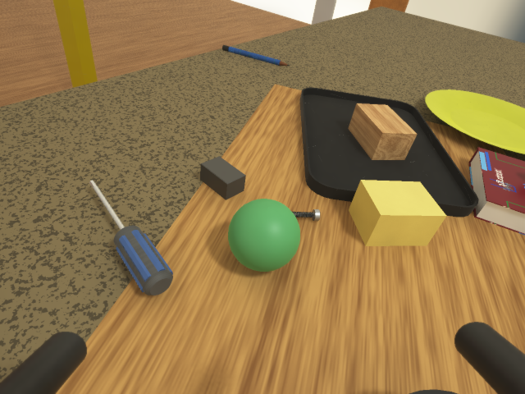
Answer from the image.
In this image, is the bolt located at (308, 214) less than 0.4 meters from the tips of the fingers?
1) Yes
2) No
1) Yes
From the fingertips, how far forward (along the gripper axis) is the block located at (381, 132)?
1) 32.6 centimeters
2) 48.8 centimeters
1) 32.6 centimeters
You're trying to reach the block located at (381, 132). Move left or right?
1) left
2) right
2) right
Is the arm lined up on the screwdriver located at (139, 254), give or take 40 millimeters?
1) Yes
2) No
2) No
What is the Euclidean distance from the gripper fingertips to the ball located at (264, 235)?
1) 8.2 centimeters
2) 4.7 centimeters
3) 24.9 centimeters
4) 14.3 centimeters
4) 14.3 centimeters
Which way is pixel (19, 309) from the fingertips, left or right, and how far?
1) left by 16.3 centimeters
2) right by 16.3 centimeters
1) left by 16.3 centimeters
